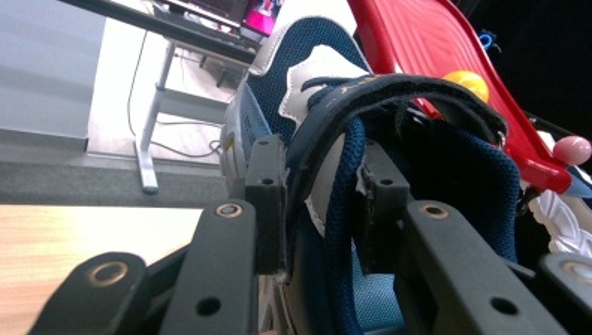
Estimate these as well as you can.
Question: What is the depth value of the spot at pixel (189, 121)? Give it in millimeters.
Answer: 2360 mm.

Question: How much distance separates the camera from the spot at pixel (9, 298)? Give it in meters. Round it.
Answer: 0.31 m.

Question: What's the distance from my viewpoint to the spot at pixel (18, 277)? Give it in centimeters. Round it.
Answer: 33 cm.

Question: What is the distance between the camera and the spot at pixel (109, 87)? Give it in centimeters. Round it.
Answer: 194 cm.

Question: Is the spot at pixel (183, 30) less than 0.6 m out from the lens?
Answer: No.

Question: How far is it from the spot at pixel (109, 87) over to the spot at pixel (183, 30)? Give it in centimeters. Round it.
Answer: 126 cm.

